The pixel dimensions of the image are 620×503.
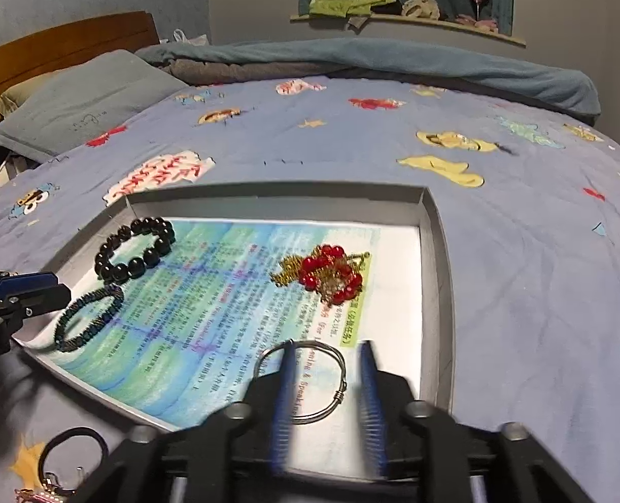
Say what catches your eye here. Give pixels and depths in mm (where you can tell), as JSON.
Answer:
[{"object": "black hair tie", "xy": [75, 451]}, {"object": "grey pillow", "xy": [85, 95], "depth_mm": 710}, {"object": "silver bangle", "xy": [301, 380]}]

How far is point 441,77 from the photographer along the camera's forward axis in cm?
85.0

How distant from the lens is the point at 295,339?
0.533ft

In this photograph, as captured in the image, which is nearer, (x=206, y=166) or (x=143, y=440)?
(x=143, y=440)

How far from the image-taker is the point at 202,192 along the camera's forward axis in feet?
0.869

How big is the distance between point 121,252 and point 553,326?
346 millimetres

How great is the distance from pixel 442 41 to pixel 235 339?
226.4 centimetres

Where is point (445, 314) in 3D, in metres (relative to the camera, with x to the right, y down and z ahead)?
(0.058, 0.027, 0.124)

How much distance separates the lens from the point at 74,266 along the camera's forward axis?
0.229 meters

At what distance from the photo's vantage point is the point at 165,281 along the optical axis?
0.214m

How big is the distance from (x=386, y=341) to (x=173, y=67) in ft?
4.479

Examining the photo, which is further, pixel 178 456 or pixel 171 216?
pixel 171 216

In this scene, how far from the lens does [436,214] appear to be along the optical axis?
0.181 meters

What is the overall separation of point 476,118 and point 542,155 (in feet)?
0.683

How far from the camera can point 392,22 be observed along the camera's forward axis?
1633mm

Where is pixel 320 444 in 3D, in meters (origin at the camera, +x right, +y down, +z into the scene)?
(0.004, 0.080, 0.113)

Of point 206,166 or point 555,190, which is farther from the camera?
point 206,166

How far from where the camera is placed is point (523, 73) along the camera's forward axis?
73.5 cm
